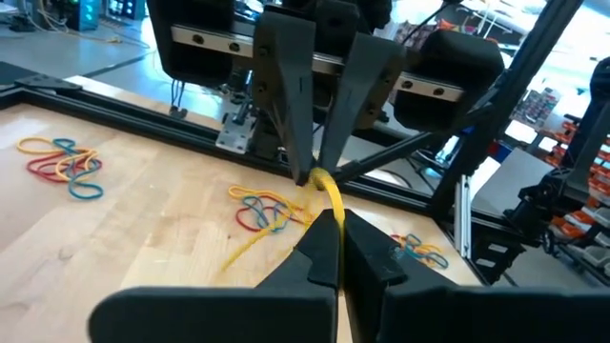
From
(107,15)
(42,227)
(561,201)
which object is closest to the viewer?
(42,227)

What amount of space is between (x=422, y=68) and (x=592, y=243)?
3540 millimetres

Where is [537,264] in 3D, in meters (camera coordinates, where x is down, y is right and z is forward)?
(0.759, 1.939, 2.581)

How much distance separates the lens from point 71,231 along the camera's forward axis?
0.29m

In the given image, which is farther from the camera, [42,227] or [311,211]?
[311,211]

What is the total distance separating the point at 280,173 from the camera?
54.0 cm

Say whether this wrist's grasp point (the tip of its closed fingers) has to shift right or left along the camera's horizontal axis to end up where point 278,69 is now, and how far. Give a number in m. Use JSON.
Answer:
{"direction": "left", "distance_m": 0.024}

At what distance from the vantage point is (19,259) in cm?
24.8

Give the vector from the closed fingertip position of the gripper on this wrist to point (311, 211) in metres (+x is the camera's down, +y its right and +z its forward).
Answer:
(0.037, -0.004, 0.368)

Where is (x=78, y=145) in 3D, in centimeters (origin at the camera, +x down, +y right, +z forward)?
(-3.9, -30.5, 40.8)

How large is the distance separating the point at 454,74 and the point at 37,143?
0.47 meters

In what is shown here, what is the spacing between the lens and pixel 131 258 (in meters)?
0.29

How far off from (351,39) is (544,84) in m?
4.25

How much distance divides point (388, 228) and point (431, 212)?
0.484 feet

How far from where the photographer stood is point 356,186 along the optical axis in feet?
1.90

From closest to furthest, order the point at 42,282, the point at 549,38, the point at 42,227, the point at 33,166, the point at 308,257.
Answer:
the point at 308,257
the point at 42,282
the point at 42,227
the point at 33,166
the point at 549,38

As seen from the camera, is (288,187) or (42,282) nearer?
(42,282)

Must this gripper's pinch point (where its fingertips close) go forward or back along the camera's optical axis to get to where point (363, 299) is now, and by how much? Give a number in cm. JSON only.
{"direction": "back", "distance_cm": 3.8}

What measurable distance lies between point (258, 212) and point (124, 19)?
551.5 cm

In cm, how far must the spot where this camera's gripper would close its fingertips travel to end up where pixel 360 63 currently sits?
8.6

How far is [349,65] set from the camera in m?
0.15

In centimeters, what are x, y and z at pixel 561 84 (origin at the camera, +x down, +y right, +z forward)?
(-97.2, 273.5, 328.4)

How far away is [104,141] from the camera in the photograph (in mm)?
439

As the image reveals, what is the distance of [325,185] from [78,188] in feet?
1.12

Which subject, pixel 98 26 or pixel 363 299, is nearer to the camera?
pixel 363 299

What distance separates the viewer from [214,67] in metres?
0.19

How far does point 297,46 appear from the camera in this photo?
5.82 inches
